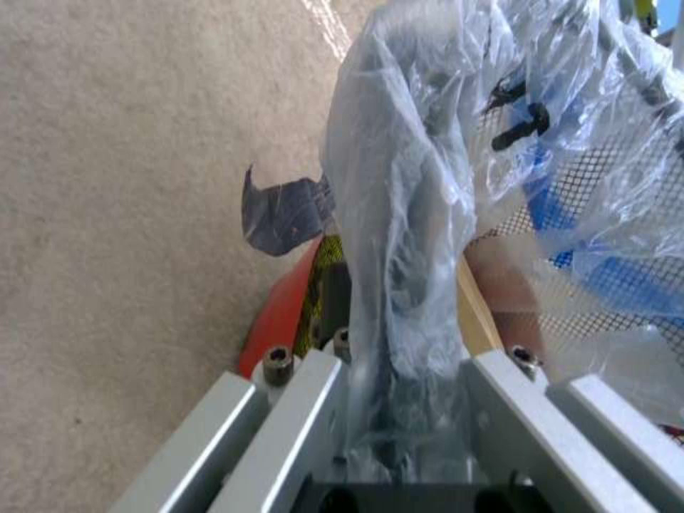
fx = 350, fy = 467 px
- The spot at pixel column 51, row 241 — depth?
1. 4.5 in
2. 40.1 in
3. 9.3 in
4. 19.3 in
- 3
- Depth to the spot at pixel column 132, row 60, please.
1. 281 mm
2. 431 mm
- 1
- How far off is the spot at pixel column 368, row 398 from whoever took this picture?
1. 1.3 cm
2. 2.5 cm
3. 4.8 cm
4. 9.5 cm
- 4
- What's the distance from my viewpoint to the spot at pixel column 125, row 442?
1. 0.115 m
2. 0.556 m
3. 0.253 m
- 3
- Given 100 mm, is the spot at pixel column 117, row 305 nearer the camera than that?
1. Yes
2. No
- 2
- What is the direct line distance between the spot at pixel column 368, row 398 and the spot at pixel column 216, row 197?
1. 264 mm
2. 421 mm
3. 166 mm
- 1
